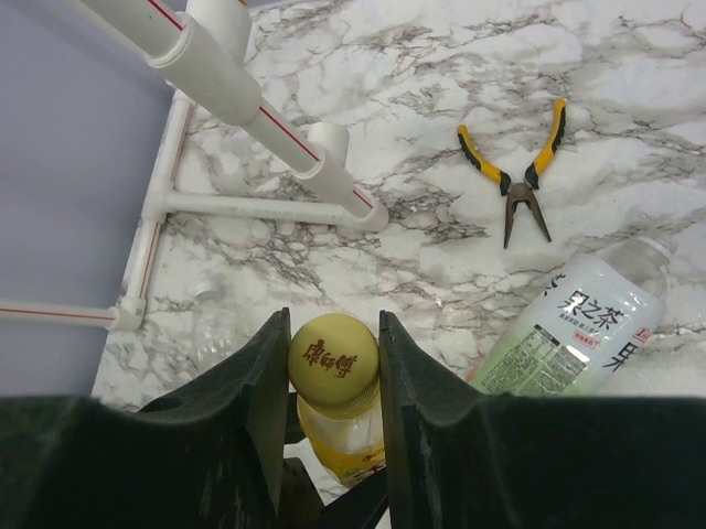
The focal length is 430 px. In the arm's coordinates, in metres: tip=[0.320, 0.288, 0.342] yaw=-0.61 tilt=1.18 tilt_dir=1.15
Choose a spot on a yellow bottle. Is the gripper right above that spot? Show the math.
Yellow bottle: at (334, 358)
Where the gripper would land: (339, 324)
Gap right in the picture ≈ 0.005 m
Gap up in the picture ≈ -0.012 m
Picture right, in the arm's axes = (cos(yaw), sin(yaw)) = (cos(-0.61), sin(-0.61)) = (0.820, -0.573)
Picture up, in the arm's axes = (-sin(yaw), cos(yaw)) = (0.573, 0.820)
Move = gap right × picture right + gap up × picture up = 0.005 × (0.820, -0.573) + (-0.012) × (0.573, 0.820) = (-0.003, -0.013) m
New position = tip + move = (0.320, 0.288) + (-0.003, -0.013) = (0.317, 0.275) m
Length of the move = √((-0.003)² + (-0.013)²) = 0.013 m
Lined up (within 0.02 m)? 0.013 < 0.02, so yes
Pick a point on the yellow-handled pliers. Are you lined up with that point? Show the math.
Yellow-handled pliers: at (519, 193)
Where the gripper would land: (339, 324)
Gap right in the picture ≈ 0.045 m
Gap up in the picture ≈ 0.168 m
Picture right, in the arm's axes = (cos(yaw), sin(yaw)) = (cos(-0.61), sin(-0.61)) = (0.820, -0.573)
Picture up, in the arm's axes = (-sin(yaw), cos(yaw)) = (0.573, 0.820)
Move = gap right × picture right + gap up × picture up = 0.045 × (0.820, -0.573) + 0.168 × (0.573, 0.820) = (0.133, 0.112) m
New position = tip + move = (0.320, 0.288) + (0.133, 0.112) = (0.453, 0.400) m
Length of the move = √(0.133² + 0.112²) = 0.174 m
Lined up (within 0.02 m)? 0.174 ≥ 0.02, so no
